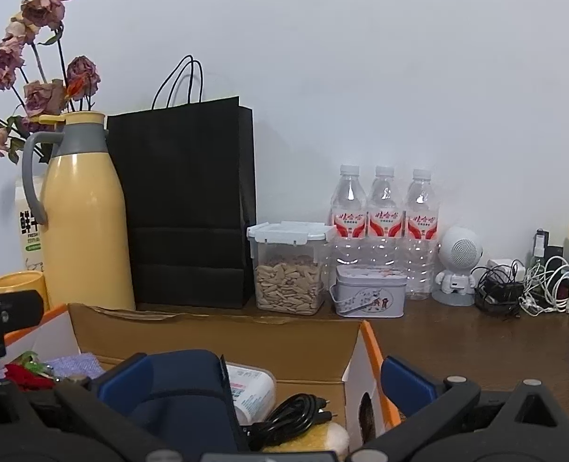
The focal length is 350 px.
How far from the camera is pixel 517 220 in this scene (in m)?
0.581

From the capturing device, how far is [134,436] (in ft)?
0.183

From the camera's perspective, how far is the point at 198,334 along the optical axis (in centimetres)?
32.5

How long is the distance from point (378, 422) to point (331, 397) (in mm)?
117

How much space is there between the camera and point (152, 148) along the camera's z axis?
53.5 centimetres

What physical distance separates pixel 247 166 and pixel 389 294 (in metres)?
0.292

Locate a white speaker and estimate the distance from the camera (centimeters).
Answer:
(458, 269), 55.6 centimeters

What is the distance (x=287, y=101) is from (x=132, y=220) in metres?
0.340

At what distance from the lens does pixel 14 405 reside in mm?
55

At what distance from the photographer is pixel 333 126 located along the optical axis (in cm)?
59.9

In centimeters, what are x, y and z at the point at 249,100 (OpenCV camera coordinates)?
(-6.0, -24.0, 60.7)

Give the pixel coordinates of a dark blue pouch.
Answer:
[183,398]

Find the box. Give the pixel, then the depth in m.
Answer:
(221, 334), 0.323 m

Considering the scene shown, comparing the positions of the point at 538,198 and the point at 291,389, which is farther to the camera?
the point at 538,198

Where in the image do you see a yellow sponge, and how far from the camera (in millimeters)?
[320,440], 172 millimeters

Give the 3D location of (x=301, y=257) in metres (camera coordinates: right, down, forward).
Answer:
(0.024, 0.038, 0.501)

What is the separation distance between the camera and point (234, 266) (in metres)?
0.532

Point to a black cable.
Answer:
[291, 419]

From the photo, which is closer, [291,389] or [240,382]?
[240,382]

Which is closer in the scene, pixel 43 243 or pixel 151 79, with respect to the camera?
pixel 43 243

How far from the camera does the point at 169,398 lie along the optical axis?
0.172 meters

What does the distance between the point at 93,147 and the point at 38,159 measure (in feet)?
1.298

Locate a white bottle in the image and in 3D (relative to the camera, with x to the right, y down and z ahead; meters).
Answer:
(254,388), at (-0.023, 0.119, 0.246)
